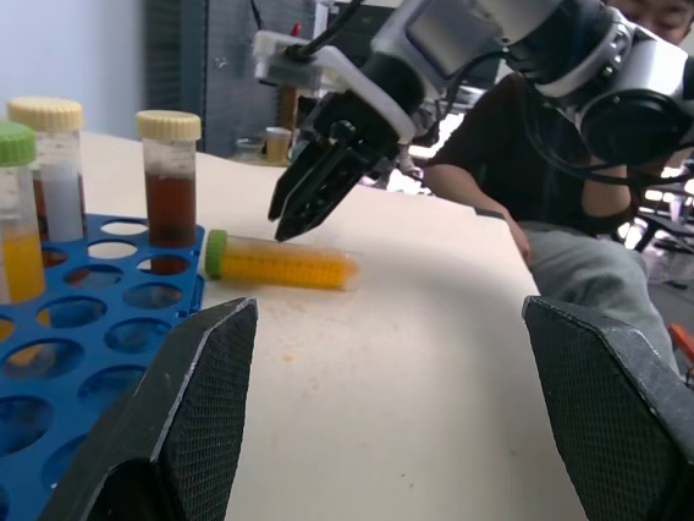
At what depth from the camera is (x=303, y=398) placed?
0.835 feet

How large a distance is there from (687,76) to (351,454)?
30.7 centimetres

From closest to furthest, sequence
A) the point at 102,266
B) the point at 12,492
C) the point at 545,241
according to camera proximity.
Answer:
the point at 12,492
the point at 102,266
the point at 545,241

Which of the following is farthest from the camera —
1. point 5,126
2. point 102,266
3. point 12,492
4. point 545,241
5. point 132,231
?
point 545,241

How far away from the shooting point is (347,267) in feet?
1.199

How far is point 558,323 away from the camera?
0.087 metres

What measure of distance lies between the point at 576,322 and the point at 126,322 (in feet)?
0.634

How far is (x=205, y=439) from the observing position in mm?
70

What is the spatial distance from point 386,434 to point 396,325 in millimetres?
106

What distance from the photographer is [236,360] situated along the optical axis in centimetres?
9.1

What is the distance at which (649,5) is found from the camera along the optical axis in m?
0.852

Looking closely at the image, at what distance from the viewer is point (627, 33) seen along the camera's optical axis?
304mm

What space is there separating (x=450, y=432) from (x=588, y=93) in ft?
0.768

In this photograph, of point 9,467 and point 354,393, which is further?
point 354,393

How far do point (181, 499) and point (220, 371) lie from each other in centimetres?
2.2

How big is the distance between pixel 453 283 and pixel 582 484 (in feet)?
1.126

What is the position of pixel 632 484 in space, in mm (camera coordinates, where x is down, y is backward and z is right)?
(30, -64, 38)

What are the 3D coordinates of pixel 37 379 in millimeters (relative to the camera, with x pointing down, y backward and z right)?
(47, -186, -121)

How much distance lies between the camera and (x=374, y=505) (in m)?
0.200

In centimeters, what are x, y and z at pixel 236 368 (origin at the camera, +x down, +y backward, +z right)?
(2.0, -9.0, -2.1)

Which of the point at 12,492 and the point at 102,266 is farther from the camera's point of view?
the point at 102,266

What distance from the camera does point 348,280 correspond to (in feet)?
1.262

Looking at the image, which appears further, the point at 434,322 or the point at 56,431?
the point at 434,322
